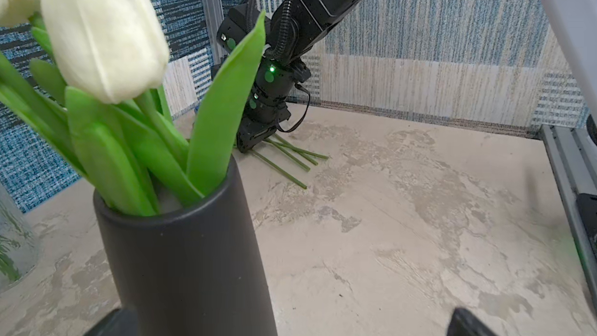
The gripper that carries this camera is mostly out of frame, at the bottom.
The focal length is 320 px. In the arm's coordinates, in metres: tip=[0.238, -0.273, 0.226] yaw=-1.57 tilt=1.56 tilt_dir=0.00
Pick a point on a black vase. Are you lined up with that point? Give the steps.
Black vase: pixel (194, 287)
Spot straight below the gripper: below the image
Offset right in the image: about -0.048 m
Offset up in the image: about 0.049 m
Image right, in the arm's axes = (cos(yaw), sin(yaw)) = (cos(-1.57), sin(-1.57)) = (0.001, -1.000)
Image up, in the arm's axes = (-sin(yaw), cos(yaw)) = (1.000, 0.001)
Move = offset right * image right + offset up * image up = -0.048 * (0.001, -1.000) + 0.049 * (1.000, 0.001) = (0.049, 0.048) m
Target = tip + move = (0.238, -0.273) + (0.049, 0.048) = (0.287, -0.225) m
Length of the move = sqrt(0.049^2 + 0.048^2) = 0.069 m
Lined up (within 0.02 m)? 0.069 >= 0.02, so no
